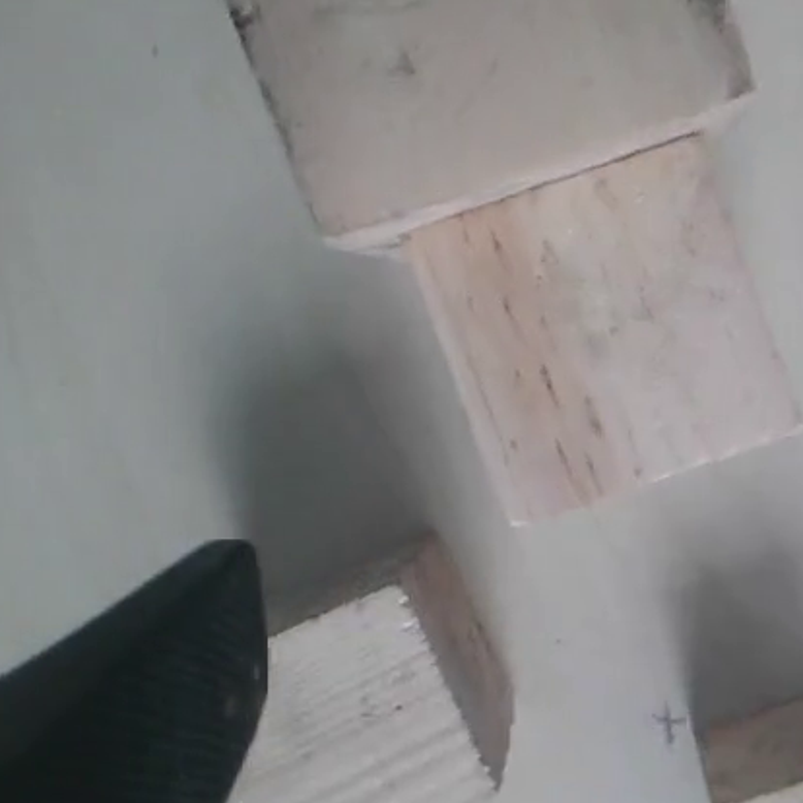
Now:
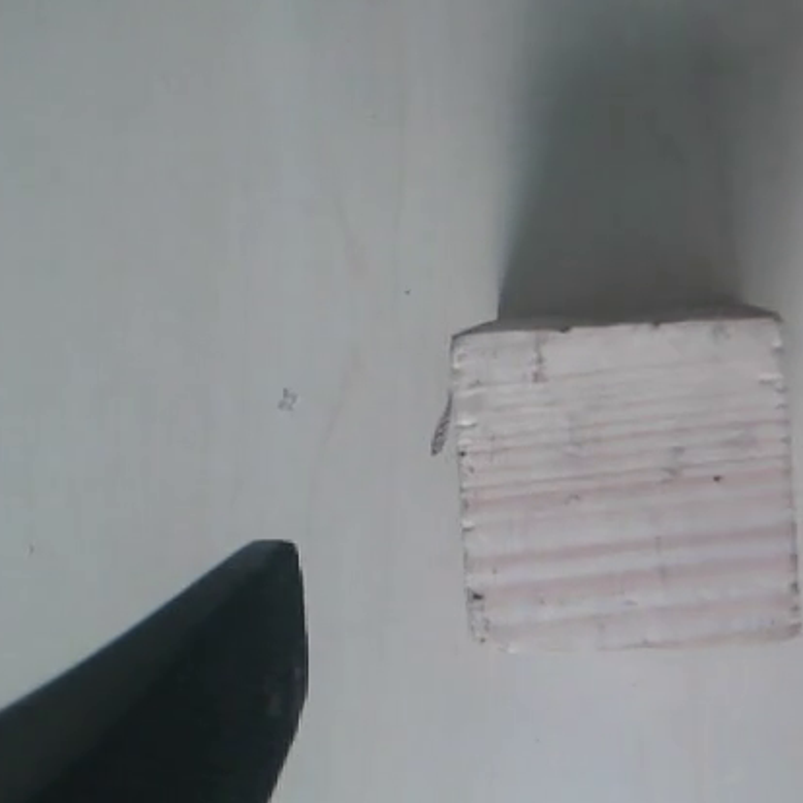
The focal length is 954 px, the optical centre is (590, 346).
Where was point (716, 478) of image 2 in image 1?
[398, 707]
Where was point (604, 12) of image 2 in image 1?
[259, 362]
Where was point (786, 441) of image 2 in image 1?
[439, 661]
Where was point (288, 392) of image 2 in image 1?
hidden
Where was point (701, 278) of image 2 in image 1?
[402, 520]
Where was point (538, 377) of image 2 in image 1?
hidden
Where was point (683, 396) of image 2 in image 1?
[355, 659]
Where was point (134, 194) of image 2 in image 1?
out of view
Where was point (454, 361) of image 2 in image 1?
hidden
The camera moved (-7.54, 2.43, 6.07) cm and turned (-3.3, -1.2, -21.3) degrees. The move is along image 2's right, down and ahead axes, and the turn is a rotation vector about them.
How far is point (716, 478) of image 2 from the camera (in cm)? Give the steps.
Match in image 1: (398, 707)
Lens distortion: small
With the camera's turn undone = (398, 707) rotated by (3.3, 1.2, 21.3) degrees = (316, 557)
Disparity in x = 316 - 716 = -400 px
Pixels from centre = 316 - 590 = -274 px
Depth = (focal length * move right - pixels from centre * move ahead) / disparity = (954 * (-7.54) - (-274) * 6.07) / (-400) = (-7193.16 - (-1663.18)) / (-400) = -5529.98 / (-400) = 13.8 cm
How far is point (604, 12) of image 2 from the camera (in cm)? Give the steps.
Match in image 1: (259, 362)
Lens distortion: small
With the camera's turn undone = (259, 362) rotated by (3.3, 1.2, 21.3) degrees = (306, 191)
Disparity in x = 306 - 604 = -298 px
Pixels from centre = 306 - 590 = -284 px
Depth = (focal length * move right - pixels from centre * move ahead) / disparity = (954 * (-7.54) - (-284) * 6.07) / (-298) = (-7193.16 - (-1723.88)) / (-298) = -5469.28 / (-298) = 18.4 cm
